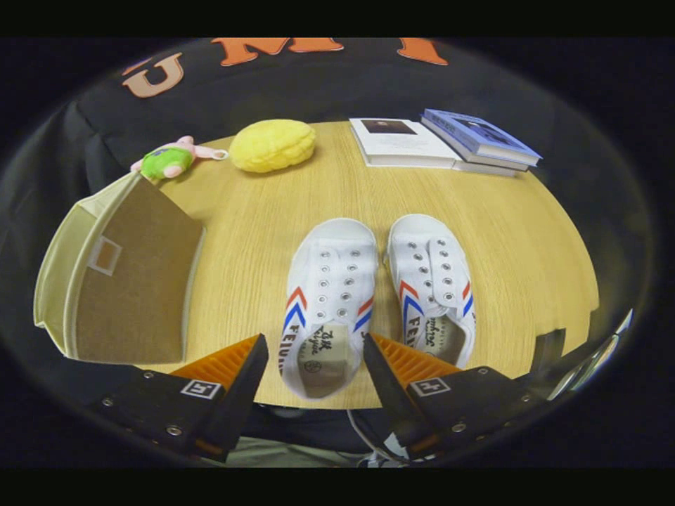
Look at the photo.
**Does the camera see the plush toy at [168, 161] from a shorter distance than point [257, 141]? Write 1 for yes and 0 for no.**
0

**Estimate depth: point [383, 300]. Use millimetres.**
It's roughly 249 mm from the lens.

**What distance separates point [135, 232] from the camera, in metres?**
Roughly 0.167 m from the viewpoint.

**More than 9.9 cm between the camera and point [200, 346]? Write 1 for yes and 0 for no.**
1

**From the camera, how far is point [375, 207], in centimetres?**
I'd say 33.5 cm.

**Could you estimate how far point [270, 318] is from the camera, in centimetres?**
25.3 cm from the camera.

